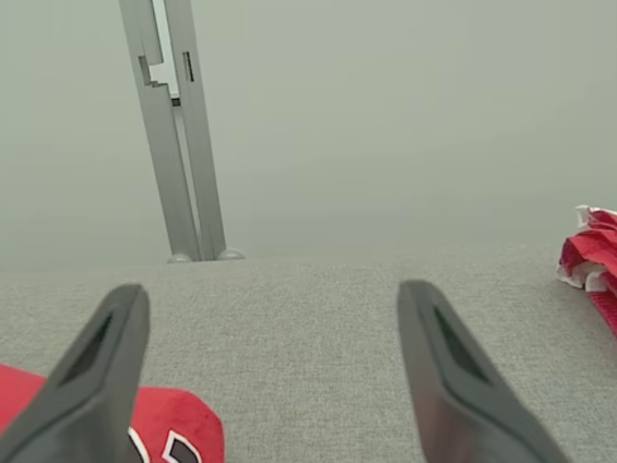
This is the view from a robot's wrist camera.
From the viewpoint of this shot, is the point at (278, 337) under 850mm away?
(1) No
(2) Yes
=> (2)
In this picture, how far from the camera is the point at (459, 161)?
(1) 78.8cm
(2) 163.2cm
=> (1)
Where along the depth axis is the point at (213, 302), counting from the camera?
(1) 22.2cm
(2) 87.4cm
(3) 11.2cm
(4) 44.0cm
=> (4)
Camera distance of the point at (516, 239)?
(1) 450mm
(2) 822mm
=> (2)
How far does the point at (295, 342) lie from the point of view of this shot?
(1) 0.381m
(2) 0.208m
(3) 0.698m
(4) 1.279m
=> (1)
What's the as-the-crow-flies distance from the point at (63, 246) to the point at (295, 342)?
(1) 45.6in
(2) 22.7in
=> (2)
